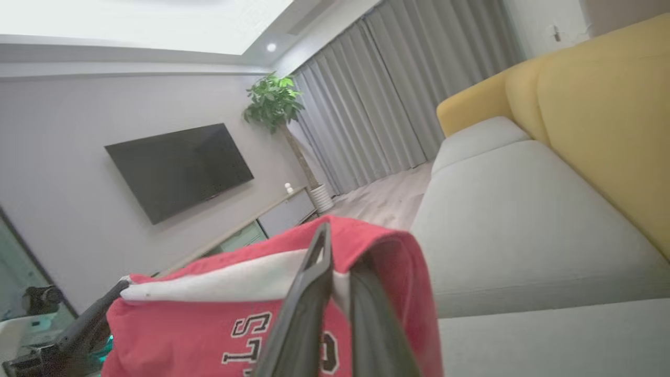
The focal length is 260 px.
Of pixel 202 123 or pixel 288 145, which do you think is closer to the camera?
pixel 202 123

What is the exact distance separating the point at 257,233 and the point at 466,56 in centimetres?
313.4

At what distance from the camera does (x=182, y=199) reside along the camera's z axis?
2.369m

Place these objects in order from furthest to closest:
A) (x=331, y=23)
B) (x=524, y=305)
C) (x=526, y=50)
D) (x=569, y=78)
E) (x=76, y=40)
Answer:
(x=331, y=23)
(x=526, y=50)
(x=76, y=40)
(x=569, y=78)
(x=524, y=305)

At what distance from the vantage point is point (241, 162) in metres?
3.030

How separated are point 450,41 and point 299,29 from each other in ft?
6.591

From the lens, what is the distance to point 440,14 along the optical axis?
2924 mm

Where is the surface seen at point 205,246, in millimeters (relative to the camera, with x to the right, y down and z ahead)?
(-1137, 330, 2251)

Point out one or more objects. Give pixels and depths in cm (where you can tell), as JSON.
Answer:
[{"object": "ceiling spotlight", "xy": [270, 47], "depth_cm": 362.6}, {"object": "pale wood floor", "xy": [382, 201]}, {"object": "dark television", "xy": [178, 167], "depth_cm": 242.2}, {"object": "leafy potted plant", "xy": [272, 102], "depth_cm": 335.7}]

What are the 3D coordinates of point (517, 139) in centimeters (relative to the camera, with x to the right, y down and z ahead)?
(96.9, -37.1, 134.6)

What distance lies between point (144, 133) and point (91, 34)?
0.867 metres

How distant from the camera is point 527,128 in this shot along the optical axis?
5.250 feet

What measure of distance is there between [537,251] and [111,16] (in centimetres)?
312.5

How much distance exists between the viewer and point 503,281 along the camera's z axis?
20.90 inches

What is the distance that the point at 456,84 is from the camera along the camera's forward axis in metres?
3.154

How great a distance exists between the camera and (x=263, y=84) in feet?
10.996

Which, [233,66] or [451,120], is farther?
[233,66]

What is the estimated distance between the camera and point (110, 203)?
197.6cm
